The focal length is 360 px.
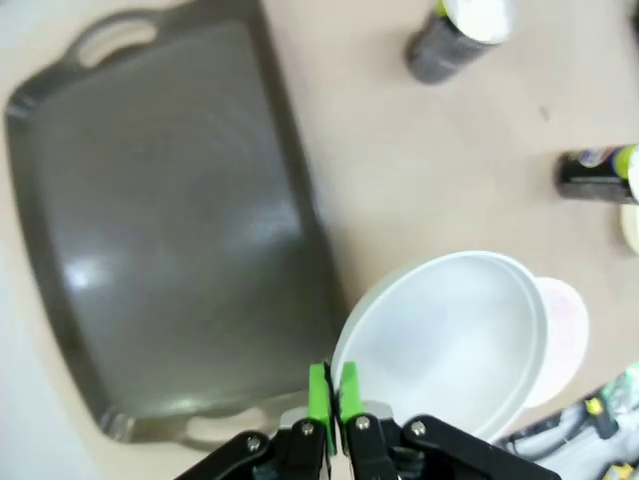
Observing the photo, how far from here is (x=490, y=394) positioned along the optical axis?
157mm

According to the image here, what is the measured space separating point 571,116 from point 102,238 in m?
0.49

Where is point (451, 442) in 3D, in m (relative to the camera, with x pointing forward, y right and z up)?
(0.082, 0.035, -0.052)

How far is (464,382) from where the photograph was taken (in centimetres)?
15.9

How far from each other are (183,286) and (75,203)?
134mm

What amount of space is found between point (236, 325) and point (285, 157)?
0.498 feet

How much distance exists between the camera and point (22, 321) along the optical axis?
0.983 feet

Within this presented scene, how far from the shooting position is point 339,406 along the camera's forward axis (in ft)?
0.36

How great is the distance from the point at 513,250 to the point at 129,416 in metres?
0.43

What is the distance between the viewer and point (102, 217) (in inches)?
11.40

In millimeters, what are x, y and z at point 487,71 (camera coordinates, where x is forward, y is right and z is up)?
(293, 161, 166)

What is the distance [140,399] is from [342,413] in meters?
0.31

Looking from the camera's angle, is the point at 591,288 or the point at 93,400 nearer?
the point at 93,400

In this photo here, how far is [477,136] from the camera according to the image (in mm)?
302

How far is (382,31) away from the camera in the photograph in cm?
28.3

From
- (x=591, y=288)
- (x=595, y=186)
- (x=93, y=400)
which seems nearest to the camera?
(x=595, y=186)

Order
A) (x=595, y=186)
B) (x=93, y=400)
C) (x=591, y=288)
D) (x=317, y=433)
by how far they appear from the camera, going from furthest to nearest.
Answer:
(x=591, y=288) > (x=93, y=400) > (x=595, y=186) > (x=317, y=433)

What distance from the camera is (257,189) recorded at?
29.6cm

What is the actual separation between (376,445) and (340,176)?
9.55 inches

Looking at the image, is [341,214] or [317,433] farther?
[341,214]

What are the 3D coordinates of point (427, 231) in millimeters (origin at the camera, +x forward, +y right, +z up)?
(312, 97, 13)

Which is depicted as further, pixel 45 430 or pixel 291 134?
pixel 45 430

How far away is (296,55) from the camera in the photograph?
28.2 cm
